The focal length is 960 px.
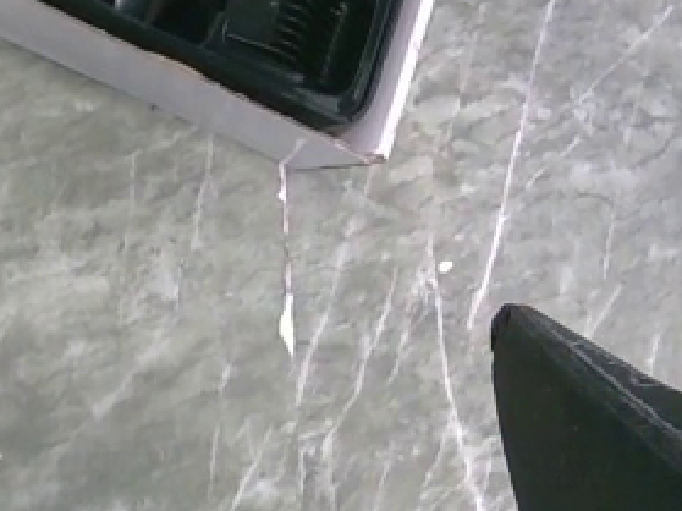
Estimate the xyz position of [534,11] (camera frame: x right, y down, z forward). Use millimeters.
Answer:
(96, -122, 481)

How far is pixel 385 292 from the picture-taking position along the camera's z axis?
0.433 m

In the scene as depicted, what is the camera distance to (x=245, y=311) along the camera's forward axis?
394mm

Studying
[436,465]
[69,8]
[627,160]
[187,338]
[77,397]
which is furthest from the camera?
[627,160]

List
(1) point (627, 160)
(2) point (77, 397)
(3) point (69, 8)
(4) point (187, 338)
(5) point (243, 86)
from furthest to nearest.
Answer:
(1) point (627, 160)
(4) point (187, 338)
(2) point (77, 397)
(5) point (243, 86)
(3) point (69, 8)

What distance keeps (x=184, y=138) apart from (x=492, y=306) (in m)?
0.177

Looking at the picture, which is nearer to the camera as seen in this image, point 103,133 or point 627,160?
point 103,133

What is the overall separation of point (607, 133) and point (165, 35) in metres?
0.281

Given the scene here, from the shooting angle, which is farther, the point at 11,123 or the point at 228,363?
the point at 228,363

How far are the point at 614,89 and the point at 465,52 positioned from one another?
0.103 meters

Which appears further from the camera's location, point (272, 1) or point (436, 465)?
point (436, 465)

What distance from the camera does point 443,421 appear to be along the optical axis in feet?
1.486

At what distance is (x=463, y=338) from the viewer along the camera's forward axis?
0.459 metres

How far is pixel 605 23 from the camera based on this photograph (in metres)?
0.509

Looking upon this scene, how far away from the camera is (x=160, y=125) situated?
371 millimetres

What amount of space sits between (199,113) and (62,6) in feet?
0.264

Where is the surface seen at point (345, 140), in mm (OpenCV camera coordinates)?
(1, -43, 356)

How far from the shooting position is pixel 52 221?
13.70 inches

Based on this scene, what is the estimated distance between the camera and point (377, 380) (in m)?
0.432

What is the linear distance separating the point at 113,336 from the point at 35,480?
2.35 inches

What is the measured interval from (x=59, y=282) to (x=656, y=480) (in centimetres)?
29.2

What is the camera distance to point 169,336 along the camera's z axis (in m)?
0.375

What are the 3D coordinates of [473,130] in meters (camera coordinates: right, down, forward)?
(0.062, -0.060, 0.460)
